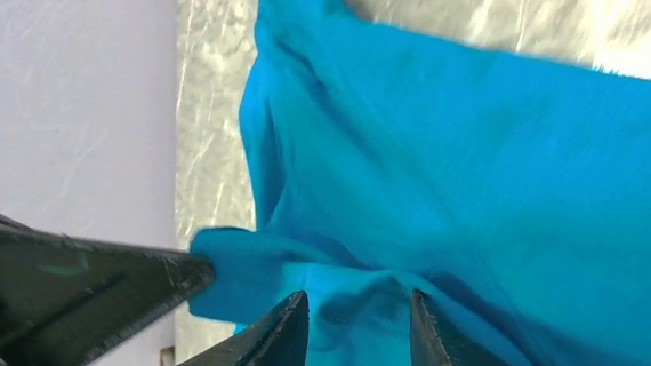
To line up with the fabric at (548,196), the gripper must shift right.
The along-axis distance from the fingertips to the fabric works out to 0.8cm.
